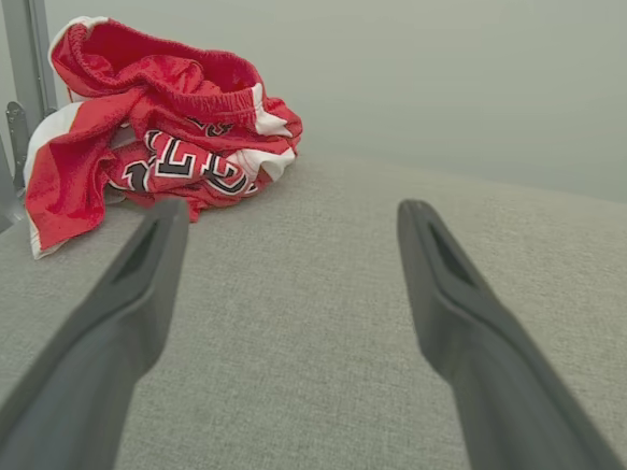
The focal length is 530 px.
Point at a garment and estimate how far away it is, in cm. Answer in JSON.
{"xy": [176, 130], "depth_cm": 41.4}
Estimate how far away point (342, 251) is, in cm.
36.7
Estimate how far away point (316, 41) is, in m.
0.776
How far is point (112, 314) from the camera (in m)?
0.075
